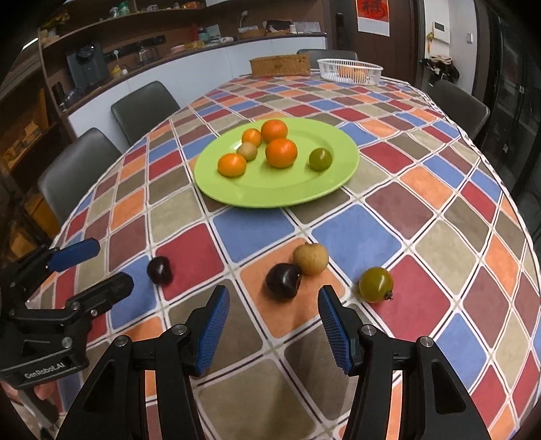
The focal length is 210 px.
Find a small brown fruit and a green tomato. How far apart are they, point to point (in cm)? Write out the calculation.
Small brown fruit: pixel (310, 257), depth ≈ 15.6 cm
Green tomato: pixel (320, 159), depth ≈ 22.9 cm
Offset across the image ≈ 10.8 cm
Depth offset = 22.9 - 15.6 = 7.3 cm
Straight-line distance = sqrt(offset across the image^2 + depth offset^2) = sqrt(10.8^2 + 7.3^2) = 13.0 cm
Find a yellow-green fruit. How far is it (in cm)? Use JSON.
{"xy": [376, 283], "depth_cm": 13.5}
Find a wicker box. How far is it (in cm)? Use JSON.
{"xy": [280, 64], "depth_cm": 66.8}
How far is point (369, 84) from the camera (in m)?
0.56
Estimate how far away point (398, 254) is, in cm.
17.0
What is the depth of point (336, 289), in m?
0.16
